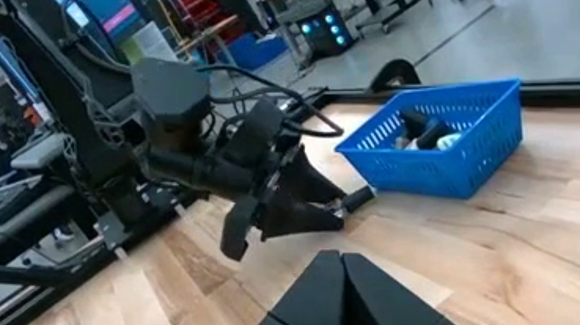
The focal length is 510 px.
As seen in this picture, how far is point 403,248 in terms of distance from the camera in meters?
0.416

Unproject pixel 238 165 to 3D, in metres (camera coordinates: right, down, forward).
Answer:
(-0.050, 0.004, 0.493)

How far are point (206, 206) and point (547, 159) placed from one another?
470 mm

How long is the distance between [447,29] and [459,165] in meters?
3.404

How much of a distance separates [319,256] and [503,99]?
0.379m

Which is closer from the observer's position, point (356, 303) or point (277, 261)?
point (356, 303)

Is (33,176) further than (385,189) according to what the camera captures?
Yes

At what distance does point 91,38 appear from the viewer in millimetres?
548

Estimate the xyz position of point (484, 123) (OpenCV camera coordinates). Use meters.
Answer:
(0.161, -0.032, 0.422)

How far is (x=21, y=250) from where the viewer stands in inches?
42.02

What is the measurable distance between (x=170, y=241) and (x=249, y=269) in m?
0.219

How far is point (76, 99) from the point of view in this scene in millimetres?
679

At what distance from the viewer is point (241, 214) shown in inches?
17.85

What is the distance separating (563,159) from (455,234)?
4.35 inches

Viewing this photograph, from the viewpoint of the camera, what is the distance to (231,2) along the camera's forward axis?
4.507 meters

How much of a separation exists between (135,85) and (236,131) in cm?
10.0

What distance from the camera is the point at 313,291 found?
8.3cm

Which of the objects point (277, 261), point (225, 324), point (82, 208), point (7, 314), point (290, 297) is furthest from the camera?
point (82, 208)

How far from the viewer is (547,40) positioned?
8.979 feet

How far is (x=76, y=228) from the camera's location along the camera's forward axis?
1.162 m

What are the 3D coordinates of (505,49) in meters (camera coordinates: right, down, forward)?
(1.218, -0.637, 2.902)

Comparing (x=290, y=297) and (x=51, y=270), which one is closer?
(x=290, y=297)

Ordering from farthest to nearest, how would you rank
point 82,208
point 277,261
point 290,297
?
point 82,208 > point 277,261 > point 290,297
